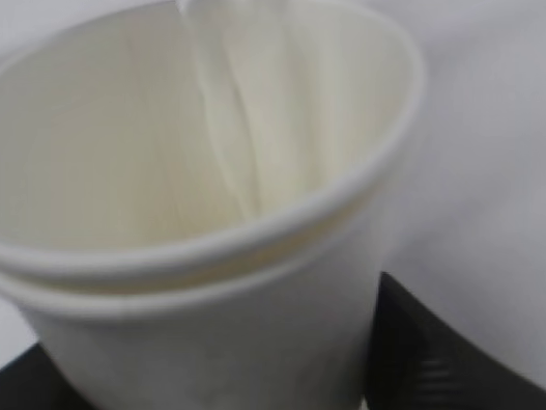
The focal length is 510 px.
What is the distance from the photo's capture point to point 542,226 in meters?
0.191

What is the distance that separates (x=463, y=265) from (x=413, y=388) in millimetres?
108

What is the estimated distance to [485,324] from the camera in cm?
16.8

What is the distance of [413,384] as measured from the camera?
86 millimetres

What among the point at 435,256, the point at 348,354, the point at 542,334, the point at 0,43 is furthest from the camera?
the point at 0,43

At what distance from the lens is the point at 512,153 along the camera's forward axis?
0.720 feet

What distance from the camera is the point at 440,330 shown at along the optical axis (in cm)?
9.2

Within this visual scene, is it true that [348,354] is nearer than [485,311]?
Yes

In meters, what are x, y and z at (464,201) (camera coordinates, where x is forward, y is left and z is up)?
(0.205, -0.076, 0.001)

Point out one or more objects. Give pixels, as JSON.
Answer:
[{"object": "cup", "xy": [188, 222]}, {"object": "stream", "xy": [219, 98]}]

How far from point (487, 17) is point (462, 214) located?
0.156m

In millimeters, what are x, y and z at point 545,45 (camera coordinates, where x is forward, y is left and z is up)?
(269, -140, 82)

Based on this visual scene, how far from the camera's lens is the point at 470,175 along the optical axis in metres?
0.214

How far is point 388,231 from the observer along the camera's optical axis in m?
0.199

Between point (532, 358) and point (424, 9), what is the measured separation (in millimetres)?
231

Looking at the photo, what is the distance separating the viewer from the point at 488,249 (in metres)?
0.188

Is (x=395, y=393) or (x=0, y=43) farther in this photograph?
(x=0, y=43)

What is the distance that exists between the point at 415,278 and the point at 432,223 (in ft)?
0.090
